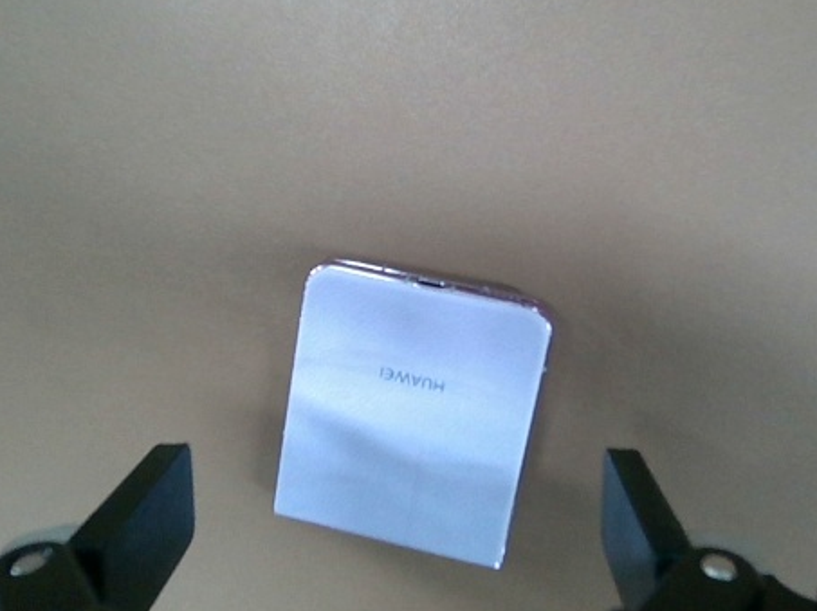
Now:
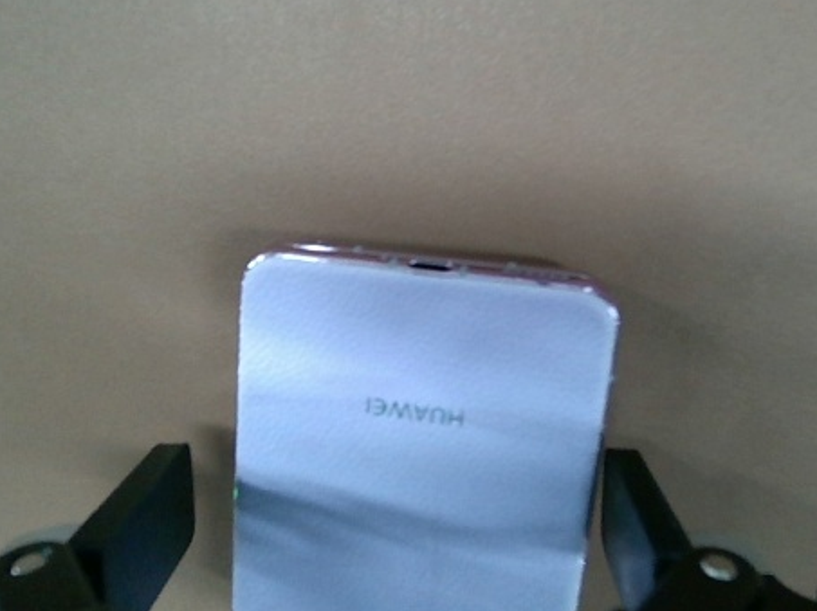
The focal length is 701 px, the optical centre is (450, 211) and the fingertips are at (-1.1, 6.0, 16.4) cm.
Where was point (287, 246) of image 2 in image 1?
[335, 260]
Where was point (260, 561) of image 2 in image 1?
[297, 475]
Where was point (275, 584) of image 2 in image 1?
[305, 492]
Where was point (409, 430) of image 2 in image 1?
[407, 391]
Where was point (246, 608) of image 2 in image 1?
[284, 506]
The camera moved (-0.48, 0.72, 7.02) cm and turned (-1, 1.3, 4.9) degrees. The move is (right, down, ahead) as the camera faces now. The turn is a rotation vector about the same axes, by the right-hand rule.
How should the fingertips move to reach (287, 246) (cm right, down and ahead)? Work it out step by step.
Same point in image 1: (335, 260)
Lens distortion: small
Corrected for the turn = (335, 260) rotated by (1, -1.3, -4.9) degrees = (323, 258)
Disparity in x = 323 - 287 = 36 px
Pixels from centre = 323 - 450 = -127 px
Depth = (focal length * move right - pixels from centre * move ahead) / disparity = (701 * (-0.48) - (-127) * 7.02) / 36 = (-336.48 - (-891.54)) / 36 = 555.06 / 36 = 15.4 cm
Right of the camera = (x - centre x) * depth / focal length = (287 - 450) * 15.4 / 701 = -3.6 cm
Down from the camera = (y - centre y) * depth / focal length = (246 - 211) * 15.4 / 701 = 0.8 cm
From the fingertips = (right, down, depth) - fingertips = (-3.6, 0.8, 15.4) - (-1.1, 6.0, 16.4) = (-2.5, -5.2, -1.0) cm
Is that point where the fingertips would close? no
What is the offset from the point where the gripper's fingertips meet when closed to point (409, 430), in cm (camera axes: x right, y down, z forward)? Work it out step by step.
Same point in image 1: (407, 391)
Lens distortion: small
Corrected for the turn = (407, 391) rotated by (1, -1.3, -4.9) degrees = (406, 382)
Disparity in y = 382 - 430 = -48 px
Pixels from centre = 382 - 211 = 171 px
Depth = (focal length * move down - pixels from centre * move ahead) / disparity = (701 * 0.72 - 171 * 7.02) / (-48) = (504.72 - 1200.42) / (-48) = -695.7 / (-48) = 14.5 cm
Right of the camera = (x - centre x) * depth / focal length = (409 - 450) * 14.5 / 701 = -0.8 cm
Down from the camera = (y - centre y) * depth / focal length = (430 - 211) * 14.5 / 701 = 4.5 cm
From the fingertips = (right, down, depth) - fingertips = (-0.8, 4.5, 14.5) - (-1.1, 6.0, 16.4) = (0.3, -1.5, -1.9) cm
Is that point where the fingertips would close? maybe
